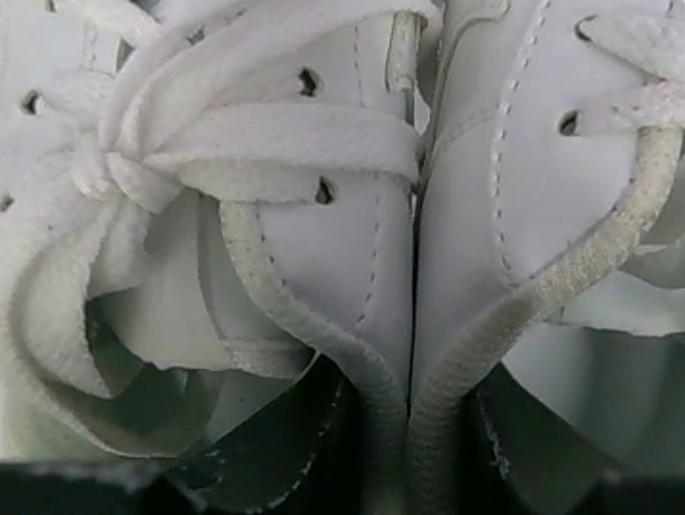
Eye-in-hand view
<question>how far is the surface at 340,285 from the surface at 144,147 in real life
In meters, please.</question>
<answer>approx. 0.035 meters</answer>
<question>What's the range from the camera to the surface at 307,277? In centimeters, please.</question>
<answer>approx. 11.2 centimeters</answer>
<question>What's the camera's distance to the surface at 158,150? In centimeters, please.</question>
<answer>approx. 11.4 centimeters</answer>
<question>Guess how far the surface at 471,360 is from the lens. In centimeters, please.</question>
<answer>approx. 10.5 centimeters</answer>
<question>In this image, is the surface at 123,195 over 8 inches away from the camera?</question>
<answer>no</answer>
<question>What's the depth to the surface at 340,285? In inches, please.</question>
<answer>approx. 4.4 inches</answer>
